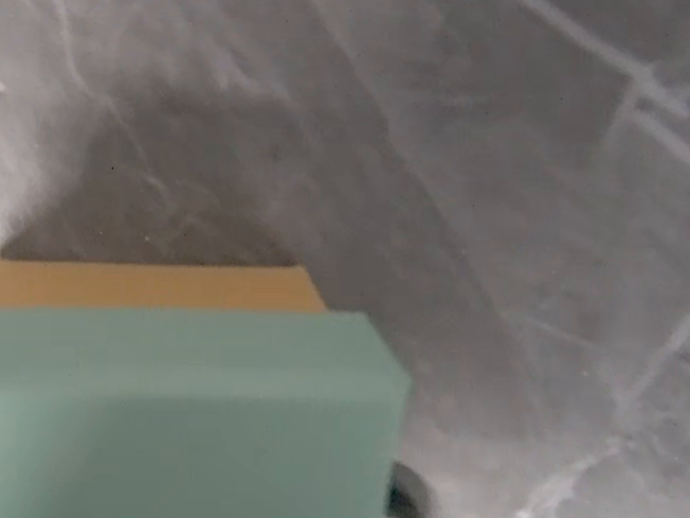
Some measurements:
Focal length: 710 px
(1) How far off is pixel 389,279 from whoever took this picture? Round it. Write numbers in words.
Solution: Twelve centimetres
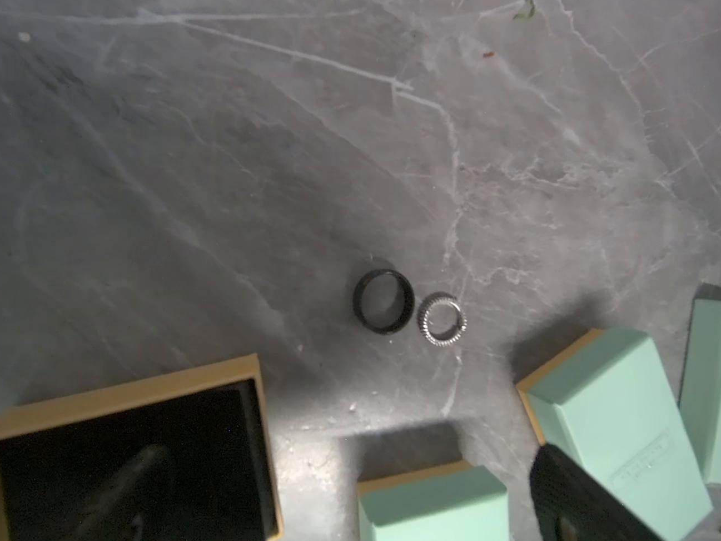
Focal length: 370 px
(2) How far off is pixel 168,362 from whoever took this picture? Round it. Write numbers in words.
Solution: Thirteen centimetres
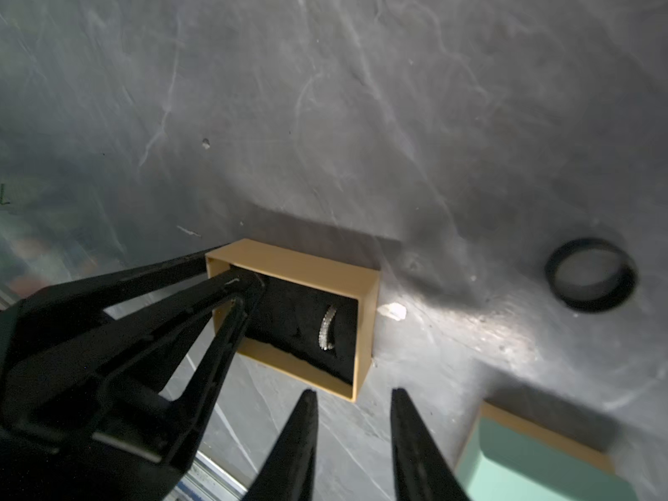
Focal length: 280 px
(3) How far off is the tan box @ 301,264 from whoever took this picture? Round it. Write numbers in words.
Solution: Thirteen centimetres
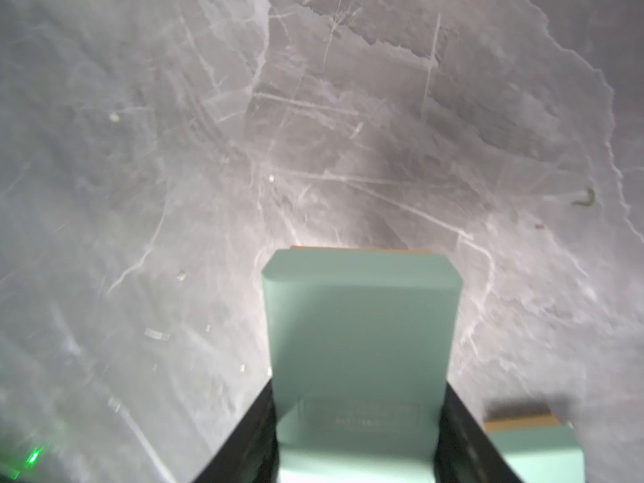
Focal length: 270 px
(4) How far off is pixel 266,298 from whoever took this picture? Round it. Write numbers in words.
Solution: Seven centimetres
